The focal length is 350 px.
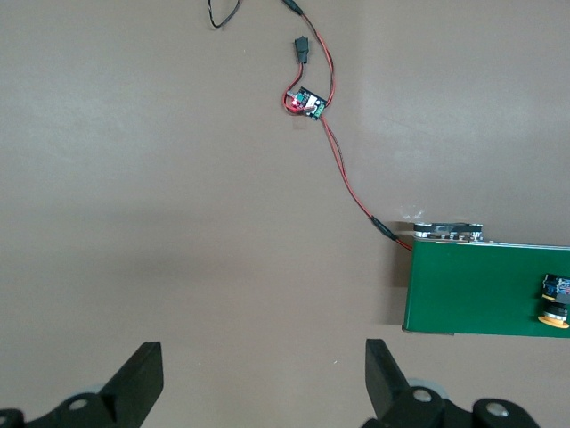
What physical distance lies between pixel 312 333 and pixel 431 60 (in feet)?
1.663

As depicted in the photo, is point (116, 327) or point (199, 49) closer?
point (199, 49)

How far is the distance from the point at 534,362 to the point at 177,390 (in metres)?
0.671

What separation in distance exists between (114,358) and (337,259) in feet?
1.475

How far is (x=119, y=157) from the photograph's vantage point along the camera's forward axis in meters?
0.576

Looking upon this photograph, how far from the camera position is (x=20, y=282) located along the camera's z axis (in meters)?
0.607

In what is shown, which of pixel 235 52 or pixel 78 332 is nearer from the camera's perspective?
pixel 235 52

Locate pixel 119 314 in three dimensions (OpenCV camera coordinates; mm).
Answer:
(-303, 174, 619)

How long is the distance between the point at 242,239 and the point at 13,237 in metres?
0.399

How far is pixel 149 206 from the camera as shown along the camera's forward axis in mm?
589

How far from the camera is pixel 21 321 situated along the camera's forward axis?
619mm

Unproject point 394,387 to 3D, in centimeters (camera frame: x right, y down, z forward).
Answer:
(3.5, 5.6, 11.4)

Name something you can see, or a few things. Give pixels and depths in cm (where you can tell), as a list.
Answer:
- small circuit board (306, 102): 55.6 cm
- yellow button (557, 303)

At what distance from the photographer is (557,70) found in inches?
21.95

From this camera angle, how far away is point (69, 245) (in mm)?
599

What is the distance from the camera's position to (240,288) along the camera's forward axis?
61.4 cm

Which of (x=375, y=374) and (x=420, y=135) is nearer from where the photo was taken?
(x=375, y=374)

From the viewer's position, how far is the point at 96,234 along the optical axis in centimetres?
59.6
